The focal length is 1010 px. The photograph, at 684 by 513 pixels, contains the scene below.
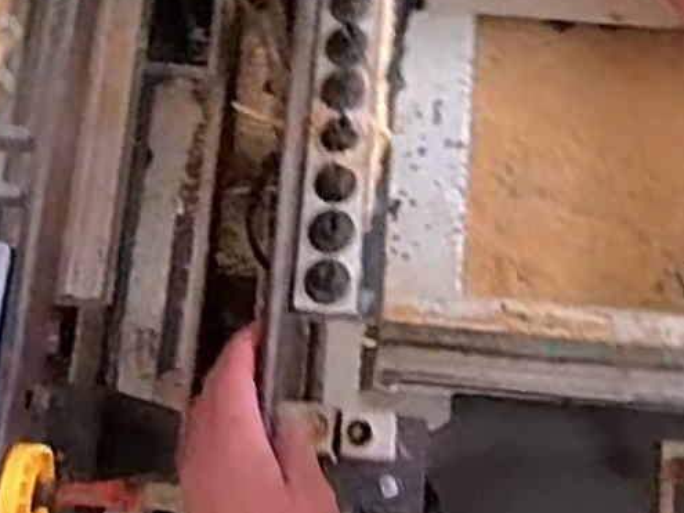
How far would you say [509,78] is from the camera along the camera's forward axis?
4.768 ft

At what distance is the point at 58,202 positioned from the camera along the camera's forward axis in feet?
1.837

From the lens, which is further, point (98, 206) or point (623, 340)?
point (623, 340)

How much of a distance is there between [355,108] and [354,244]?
0.291 feet

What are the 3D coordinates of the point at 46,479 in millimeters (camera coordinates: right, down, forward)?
(-155, 116, 530)

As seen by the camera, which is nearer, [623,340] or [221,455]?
[221,455]

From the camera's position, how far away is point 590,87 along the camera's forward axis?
146.3 cm

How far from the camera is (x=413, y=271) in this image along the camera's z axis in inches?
53.97

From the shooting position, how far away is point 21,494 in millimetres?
502

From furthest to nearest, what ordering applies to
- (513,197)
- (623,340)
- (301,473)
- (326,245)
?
(513,197), (623,340), (326,245), (301,473)

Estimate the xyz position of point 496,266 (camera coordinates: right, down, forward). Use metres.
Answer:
(0.217, 0.012, 1.446)

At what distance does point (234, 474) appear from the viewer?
495mm

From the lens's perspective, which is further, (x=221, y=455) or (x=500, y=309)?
(x=500, y=309)

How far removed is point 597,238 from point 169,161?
697 millimetres

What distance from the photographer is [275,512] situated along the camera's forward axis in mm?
482

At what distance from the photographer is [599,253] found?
4.669 feet

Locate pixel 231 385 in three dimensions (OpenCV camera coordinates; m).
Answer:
(-0.056, 0.065, 0.514)

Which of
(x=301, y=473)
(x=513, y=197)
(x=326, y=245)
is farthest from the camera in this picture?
(x=513, y=197)

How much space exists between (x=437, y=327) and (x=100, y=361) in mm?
413

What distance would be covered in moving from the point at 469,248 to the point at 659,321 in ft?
1.078

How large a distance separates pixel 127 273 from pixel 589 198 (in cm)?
78.9

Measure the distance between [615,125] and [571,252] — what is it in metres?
0.201

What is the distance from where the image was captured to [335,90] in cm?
64.8
